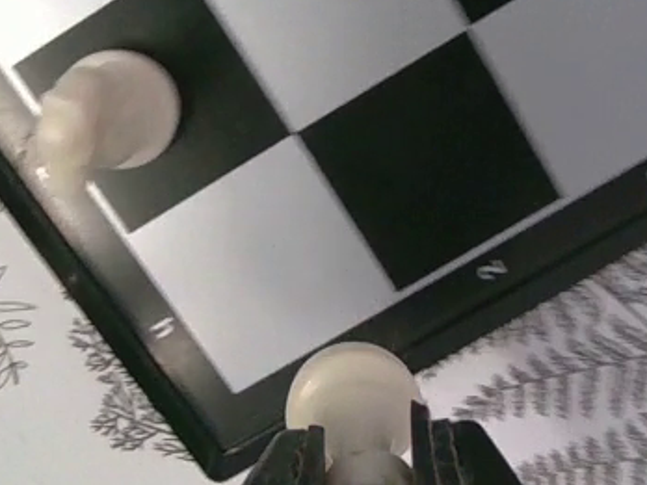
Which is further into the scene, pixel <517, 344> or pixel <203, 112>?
pixel <517, 344>
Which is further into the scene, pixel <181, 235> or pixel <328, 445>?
pixel <181, 235>
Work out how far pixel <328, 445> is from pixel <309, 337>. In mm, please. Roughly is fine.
approximately 33 millimeters
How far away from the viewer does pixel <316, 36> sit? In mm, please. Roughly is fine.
approximately 121 millimeters
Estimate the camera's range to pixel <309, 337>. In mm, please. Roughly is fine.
approximately 136 millimeters
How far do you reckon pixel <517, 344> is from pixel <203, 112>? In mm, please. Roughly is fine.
approximately 74 millimeters
